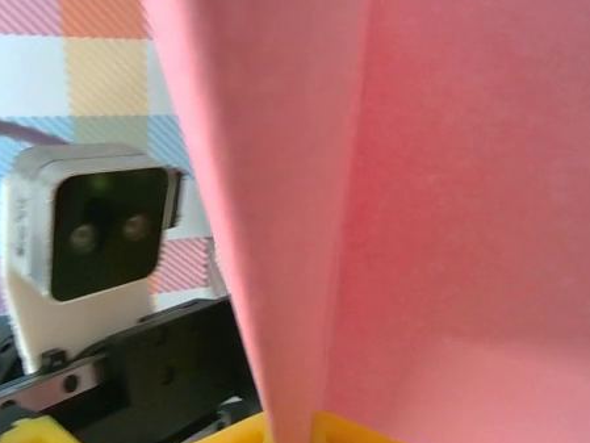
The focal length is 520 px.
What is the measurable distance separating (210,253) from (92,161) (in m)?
0.577

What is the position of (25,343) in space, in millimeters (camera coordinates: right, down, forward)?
(-89, 40, 166)

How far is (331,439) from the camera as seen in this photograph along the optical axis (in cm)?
7.8

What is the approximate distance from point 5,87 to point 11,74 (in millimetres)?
15

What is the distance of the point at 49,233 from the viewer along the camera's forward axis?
0.145m

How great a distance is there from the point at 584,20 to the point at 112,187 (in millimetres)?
145

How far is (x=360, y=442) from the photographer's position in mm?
75

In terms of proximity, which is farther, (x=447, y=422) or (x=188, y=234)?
(x=188, y=234)

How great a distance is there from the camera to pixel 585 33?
0.149 m

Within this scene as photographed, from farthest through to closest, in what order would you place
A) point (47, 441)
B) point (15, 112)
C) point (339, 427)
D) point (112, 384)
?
1. point (15, 112)
2. point (112, 384)
3. point (47, 441)
4. point (339, 427)

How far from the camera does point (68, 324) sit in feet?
0.576

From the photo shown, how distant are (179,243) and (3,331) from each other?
1.611ft

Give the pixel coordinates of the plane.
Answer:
(505,191)

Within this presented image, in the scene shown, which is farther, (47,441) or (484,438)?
(484,438)

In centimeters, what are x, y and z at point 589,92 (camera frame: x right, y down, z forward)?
(8.4, -3.7, 14.9)

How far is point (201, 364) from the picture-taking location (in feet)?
0.647

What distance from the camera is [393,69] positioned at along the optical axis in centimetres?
17.2

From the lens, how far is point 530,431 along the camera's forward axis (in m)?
0.161
